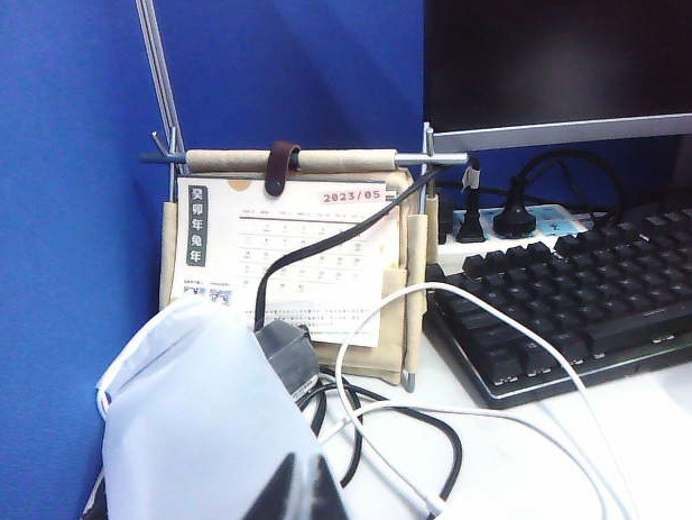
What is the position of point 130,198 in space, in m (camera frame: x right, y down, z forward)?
(-0.169, -0.049, 0.405)

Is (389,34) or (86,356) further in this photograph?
(389,34)

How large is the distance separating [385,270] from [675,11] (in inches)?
11.01

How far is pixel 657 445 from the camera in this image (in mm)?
295

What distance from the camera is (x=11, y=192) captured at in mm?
255

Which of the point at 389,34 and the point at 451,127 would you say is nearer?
the point at 451,127

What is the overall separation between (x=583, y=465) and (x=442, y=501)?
89 millimetres

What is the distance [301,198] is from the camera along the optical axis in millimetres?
356

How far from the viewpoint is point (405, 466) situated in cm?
29.4

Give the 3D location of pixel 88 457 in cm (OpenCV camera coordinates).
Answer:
(-14.9, 11.4, 29.9)

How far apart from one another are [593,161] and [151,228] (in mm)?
439

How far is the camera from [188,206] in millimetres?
381

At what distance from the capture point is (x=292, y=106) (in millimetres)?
526

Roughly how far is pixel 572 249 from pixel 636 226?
0.071 meters

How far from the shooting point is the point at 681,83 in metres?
0.383

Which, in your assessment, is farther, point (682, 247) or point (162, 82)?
point (162, 82)

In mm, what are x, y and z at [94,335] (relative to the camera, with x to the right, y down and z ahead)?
(-157, 47, 324)

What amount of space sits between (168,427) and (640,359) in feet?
0.978

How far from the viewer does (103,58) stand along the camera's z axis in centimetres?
38.1

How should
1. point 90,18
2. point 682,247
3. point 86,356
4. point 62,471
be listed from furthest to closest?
point 682,247 > point 90,18 > point 86,356 > point 62,471

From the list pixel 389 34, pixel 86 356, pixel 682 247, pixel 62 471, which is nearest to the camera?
pixel 62 471

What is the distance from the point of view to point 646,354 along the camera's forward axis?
0.341m

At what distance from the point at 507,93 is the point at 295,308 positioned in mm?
224
